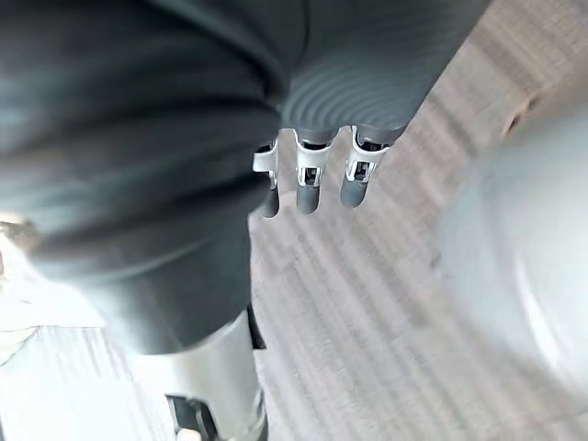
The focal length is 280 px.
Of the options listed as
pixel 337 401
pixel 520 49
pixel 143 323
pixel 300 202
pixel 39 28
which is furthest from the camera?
pixel 337 401

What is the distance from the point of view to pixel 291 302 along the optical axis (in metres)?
0.69

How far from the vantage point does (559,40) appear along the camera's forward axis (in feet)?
1.42

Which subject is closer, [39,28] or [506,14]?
[39,28]

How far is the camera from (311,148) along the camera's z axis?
0.490 ft

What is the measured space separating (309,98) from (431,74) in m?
0.04

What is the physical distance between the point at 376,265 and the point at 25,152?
1.948ft

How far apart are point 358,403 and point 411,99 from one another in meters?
0.66

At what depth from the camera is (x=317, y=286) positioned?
25.71 inches

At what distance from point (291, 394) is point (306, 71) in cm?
74.8

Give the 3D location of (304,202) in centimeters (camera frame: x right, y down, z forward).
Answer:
(1.2, -2.0, 18.8)

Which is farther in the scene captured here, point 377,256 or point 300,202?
point 377,256

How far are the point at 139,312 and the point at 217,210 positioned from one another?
26 mm

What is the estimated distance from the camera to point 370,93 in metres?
0.09

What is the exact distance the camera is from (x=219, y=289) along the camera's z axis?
6.2 centimetres

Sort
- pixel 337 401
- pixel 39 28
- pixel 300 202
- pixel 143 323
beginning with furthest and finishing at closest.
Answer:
pixel 337 401, pixel 300 202, pixel 143 323, pixel 39 28

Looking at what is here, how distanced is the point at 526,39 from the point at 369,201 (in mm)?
368

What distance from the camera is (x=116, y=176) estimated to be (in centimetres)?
4.7

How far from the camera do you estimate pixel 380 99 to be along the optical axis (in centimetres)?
9.2

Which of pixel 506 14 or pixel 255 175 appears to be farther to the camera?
pixel 506 14

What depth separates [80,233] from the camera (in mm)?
49

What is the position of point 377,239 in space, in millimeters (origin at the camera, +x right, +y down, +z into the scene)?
(188, 15, 584)

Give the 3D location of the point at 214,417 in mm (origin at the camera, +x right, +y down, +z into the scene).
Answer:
(-18, 45, 67)
